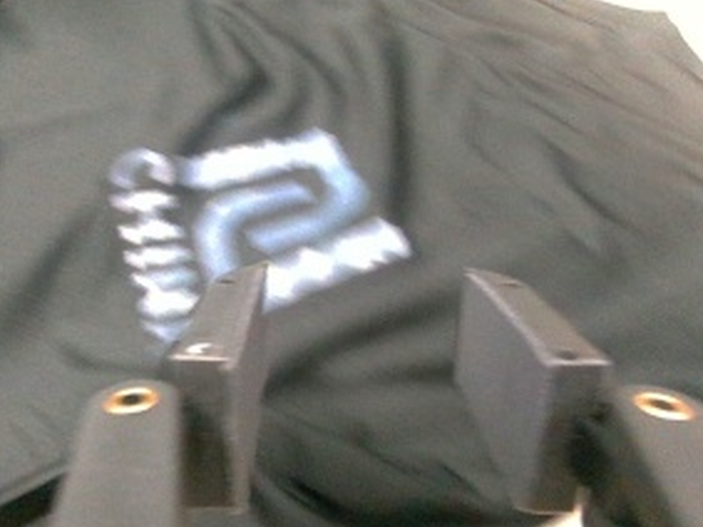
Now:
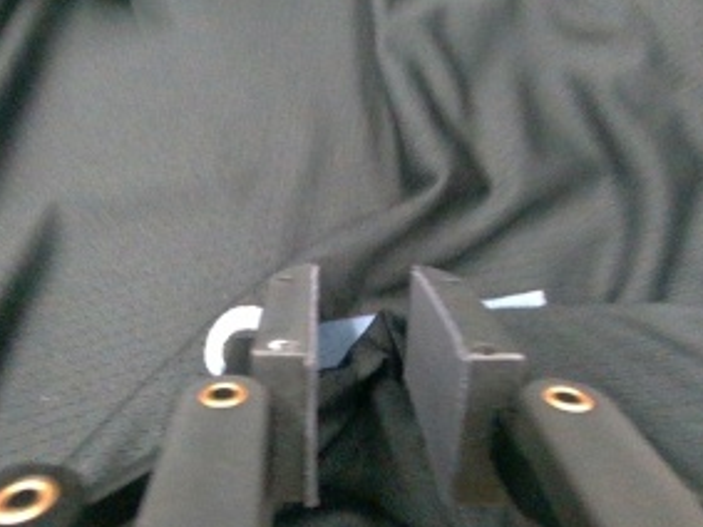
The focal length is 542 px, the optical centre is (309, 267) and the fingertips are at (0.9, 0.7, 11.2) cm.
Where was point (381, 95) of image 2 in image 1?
[211, 49]
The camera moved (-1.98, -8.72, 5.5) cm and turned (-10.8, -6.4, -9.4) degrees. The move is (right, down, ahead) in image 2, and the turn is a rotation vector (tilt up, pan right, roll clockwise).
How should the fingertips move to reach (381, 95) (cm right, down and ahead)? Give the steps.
In image 1: (211, 49)
Lens distortion: small
With the camera's turn undone = (211, 49) rotated by (10.8, 6.4, 9.4) degrees = (315, -87)
Disparity in y = -87 − 95 = -182 px
Pixels from centre = -87 − 267 = -354 px
Depth = (focal length × move down − pixels from centre × move ahead) ÷ disparity = (542 × (-8.72) − (-354) × 5.5) ÷ (-182) = (-4726.24 − (-1947)) ÷ (-182) = -2779.24 ÷ (-182) = 15.3 cm
Right of the camera = (x − centre x) × depth ÷ focal length = (381 − 309) × 15.3 ÷ 542 = 2.0 cm
Down from the camera = (y − centre y) × depth ÷ focal length = (95 − 267) × 15.3 ÷ 542 = -4.9 cm
Offset = (right, down, depth) − fingertips = (2.0, -4.9, 15.3) − (0.9, 0.7, 11.2) = (1.1, -5.6, 4.1) cm
Would the fingertips close on that exact spot? no
